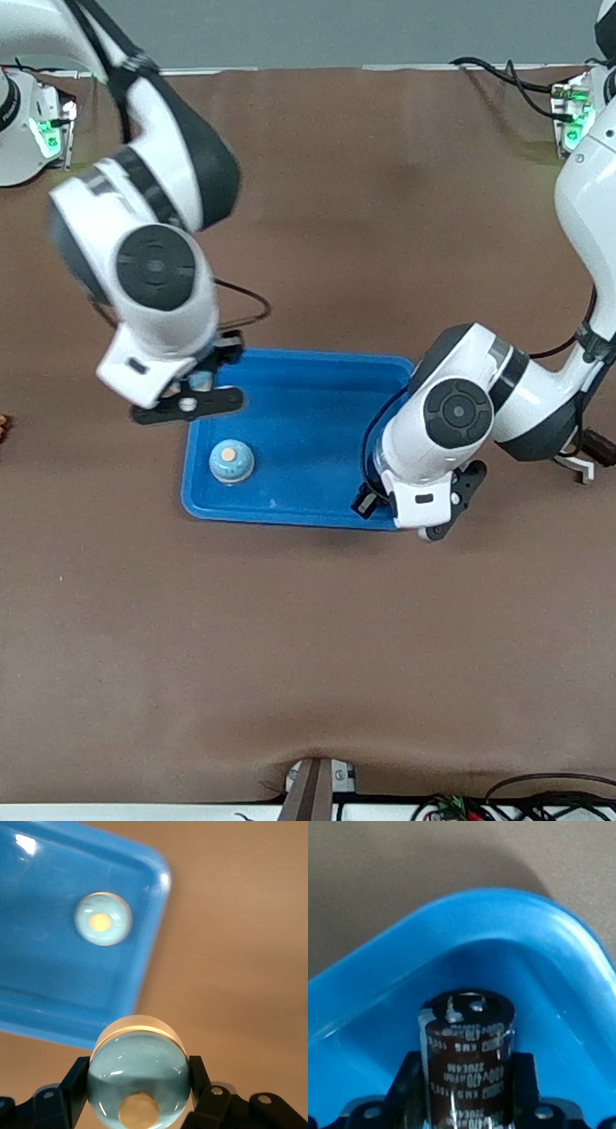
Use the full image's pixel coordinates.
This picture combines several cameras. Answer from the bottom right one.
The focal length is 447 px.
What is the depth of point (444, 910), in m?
0.115
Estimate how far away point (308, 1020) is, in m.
0.123
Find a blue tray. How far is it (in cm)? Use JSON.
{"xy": [586, 955], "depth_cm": 12.3}
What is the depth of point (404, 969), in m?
0.121
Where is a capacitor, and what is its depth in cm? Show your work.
Pixel: (465, 1073)
Edge pixels: (423, 1073), (510, 1073)
Apparent size = 510 - 423 = 87 px
True size ≈ 2.7 cm
Depth = focal length · true size / apparent size = 447 · 2.7 / 87 = 13.9 cm
